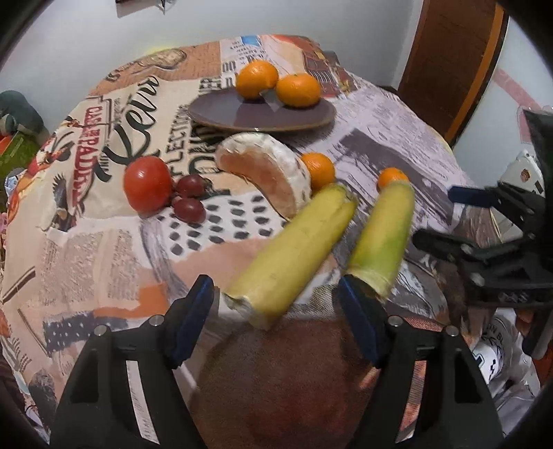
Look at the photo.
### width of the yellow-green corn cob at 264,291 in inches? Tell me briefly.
Probably around 1.2 in.

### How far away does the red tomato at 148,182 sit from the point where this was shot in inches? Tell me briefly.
Estimated at 5.8 in.

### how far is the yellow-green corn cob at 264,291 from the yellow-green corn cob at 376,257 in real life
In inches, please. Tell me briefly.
2.7 in

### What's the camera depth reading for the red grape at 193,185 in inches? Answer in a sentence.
It's about 6.7 in away.

